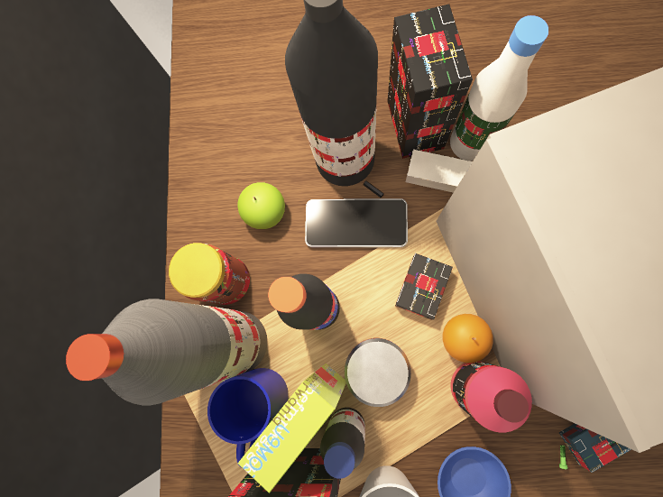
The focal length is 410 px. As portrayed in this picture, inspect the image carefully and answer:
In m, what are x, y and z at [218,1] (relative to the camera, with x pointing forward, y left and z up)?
(0.691, 0.185, 0.406)

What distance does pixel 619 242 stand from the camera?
12.20 inches

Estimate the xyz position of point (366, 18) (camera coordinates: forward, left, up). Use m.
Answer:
(0.661, -0.056, 0.364)

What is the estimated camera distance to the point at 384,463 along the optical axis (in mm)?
530

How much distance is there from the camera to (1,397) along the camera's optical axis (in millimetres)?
474

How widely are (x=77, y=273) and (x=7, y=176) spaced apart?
164 mm

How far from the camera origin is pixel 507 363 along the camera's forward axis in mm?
504

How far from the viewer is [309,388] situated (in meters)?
0.36

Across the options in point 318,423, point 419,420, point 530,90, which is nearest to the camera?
point 318,423

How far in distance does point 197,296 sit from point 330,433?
0.706 feet

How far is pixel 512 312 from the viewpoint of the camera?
421mm

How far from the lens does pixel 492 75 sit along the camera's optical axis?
17.33 inches

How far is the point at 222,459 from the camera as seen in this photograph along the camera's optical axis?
0.55m

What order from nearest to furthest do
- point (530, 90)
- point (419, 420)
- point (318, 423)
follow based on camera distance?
1. point (318, 423)
2. point (419, 420)
3. point (530, 90)

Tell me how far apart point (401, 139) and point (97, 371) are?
461 mm

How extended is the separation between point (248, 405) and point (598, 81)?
684mm

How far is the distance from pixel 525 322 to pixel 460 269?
16.3 cm

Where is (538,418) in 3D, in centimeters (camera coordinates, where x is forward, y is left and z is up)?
(52.6, -26.9, -22.1)

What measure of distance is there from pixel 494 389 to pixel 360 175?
1.063ft

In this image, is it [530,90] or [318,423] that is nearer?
[318,423]

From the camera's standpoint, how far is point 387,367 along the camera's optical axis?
52.0 cm

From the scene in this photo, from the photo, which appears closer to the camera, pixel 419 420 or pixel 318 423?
pixel 318 423
